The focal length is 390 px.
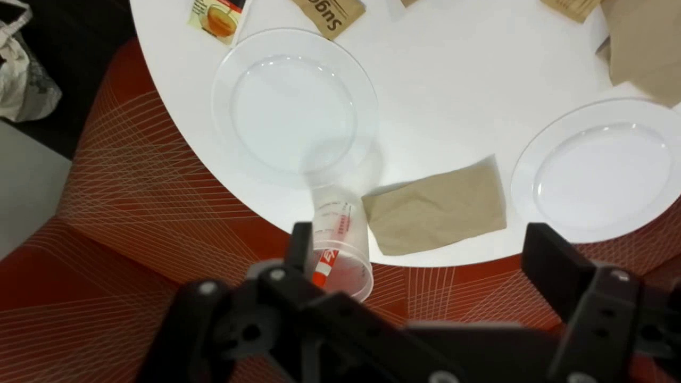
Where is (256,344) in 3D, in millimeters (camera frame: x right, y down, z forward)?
(-26, 45, 115)

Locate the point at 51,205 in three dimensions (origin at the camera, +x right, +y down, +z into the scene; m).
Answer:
(-0.821, 0.038, 1.102)

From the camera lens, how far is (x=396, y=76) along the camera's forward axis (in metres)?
0.403

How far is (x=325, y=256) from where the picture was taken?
17.09 inches

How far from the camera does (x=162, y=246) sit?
921mm

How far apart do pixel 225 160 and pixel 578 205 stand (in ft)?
1.405

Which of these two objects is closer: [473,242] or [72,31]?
[473,242]

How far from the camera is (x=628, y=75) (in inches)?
14.95

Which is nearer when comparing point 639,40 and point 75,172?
point 639,40

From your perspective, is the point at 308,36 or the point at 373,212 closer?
the point at 308,36

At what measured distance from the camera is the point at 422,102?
41.6 cm

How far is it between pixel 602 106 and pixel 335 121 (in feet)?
0.912

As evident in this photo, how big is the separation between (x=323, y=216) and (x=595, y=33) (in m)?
0.332

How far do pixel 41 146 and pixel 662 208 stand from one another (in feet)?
4.994

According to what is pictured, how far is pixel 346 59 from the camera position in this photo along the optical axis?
396mm

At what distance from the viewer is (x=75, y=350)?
0.817 m

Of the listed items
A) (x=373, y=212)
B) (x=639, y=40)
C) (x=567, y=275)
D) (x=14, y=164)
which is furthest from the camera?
(x=14, y=164)

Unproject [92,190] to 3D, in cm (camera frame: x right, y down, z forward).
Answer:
(-54.7, -0.4, 85.2)

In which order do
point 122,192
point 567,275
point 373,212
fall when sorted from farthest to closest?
point 122,192 → point 373,212 → point 567,275

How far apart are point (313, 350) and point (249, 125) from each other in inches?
14.95

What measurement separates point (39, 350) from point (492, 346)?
988mm

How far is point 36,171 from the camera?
3.765 ft

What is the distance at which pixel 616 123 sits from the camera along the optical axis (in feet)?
1.351
